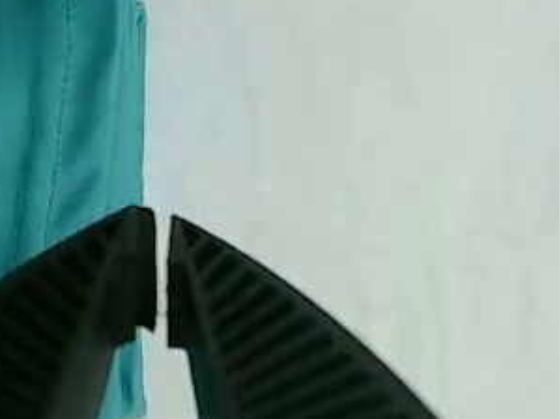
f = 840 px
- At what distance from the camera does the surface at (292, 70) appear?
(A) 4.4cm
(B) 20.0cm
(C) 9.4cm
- (B)
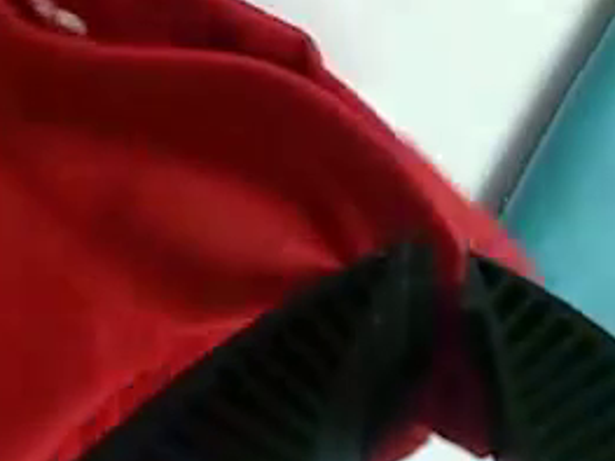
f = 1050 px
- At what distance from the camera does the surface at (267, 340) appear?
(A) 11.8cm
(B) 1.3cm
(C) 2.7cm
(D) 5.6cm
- (A)
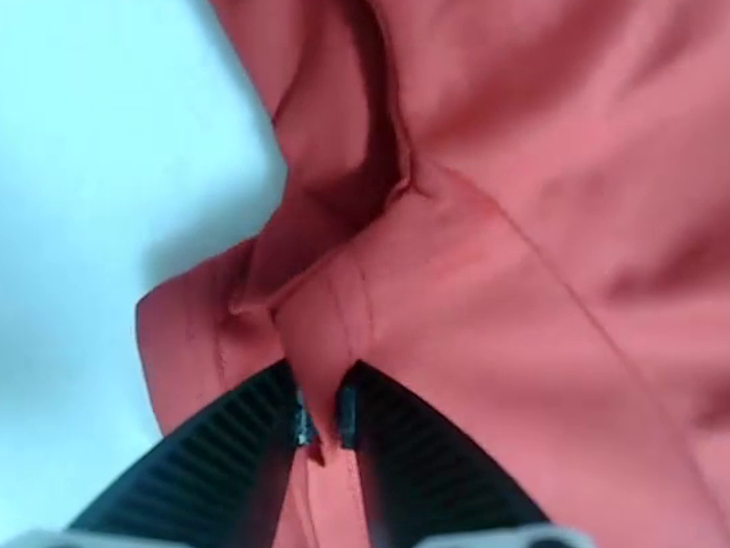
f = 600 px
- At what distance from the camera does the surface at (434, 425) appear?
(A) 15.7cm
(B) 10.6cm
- (B)
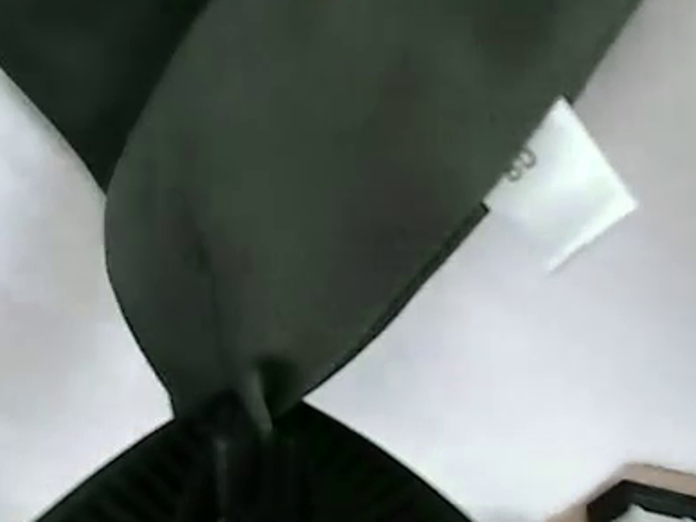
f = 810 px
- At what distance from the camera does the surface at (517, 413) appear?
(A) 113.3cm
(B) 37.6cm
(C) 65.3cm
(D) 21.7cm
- (D)
